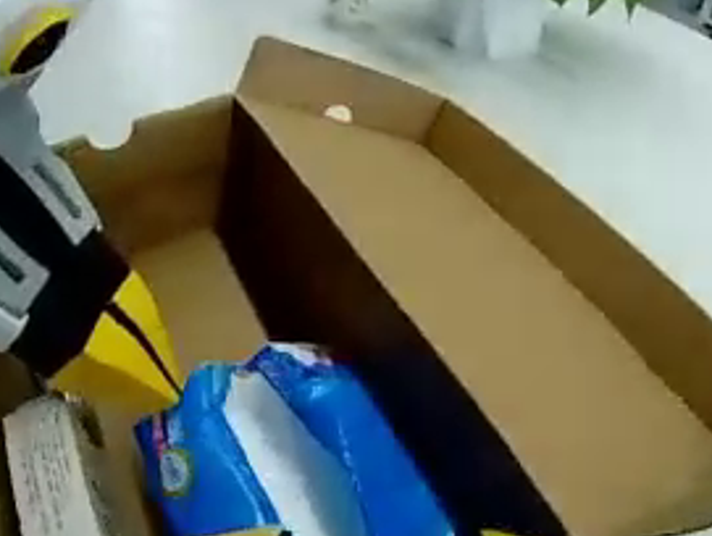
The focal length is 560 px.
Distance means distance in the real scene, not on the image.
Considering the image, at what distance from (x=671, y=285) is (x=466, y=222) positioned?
11.5cm

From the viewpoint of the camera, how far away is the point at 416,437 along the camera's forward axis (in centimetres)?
18.2

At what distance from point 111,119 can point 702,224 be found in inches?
21.00

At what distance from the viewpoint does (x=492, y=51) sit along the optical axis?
609mm

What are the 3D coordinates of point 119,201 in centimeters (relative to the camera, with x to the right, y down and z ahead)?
(-14.1, -4.0, 30.9)

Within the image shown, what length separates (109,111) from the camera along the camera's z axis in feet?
1.67

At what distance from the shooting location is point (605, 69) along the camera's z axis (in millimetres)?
615

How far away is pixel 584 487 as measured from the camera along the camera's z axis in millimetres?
141

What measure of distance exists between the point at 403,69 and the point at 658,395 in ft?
1.48

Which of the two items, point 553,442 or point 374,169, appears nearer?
point 553,442

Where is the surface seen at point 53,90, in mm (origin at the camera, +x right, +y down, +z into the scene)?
(-359, -210, 567)

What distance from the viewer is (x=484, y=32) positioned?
59.4cm

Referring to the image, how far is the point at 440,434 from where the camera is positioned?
0.559 feet

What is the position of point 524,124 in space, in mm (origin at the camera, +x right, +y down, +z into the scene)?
(152, -131, 479)

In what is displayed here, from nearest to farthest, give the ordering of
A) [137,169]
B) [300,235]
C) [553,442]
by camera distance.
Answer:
[553,442] < [300,235] < [137,169]

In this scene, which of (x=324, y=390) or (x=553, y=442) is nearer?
(x=553, y=442)

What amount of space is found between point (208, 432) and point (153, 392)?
0.082 ft

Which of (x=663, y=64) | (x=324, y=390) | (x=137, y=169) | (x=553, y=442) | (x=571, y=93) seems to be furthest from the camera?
(x=663, y=64)

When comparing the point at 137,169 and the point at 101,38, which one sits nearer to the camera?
the point at 137,169

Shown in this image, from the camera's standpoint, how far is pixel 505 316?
0.714ft

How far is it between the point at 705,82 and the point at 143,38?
0.78 metres

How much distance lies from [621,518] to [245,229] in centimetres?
26.1

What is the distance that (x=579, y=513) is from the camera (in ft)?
0.42
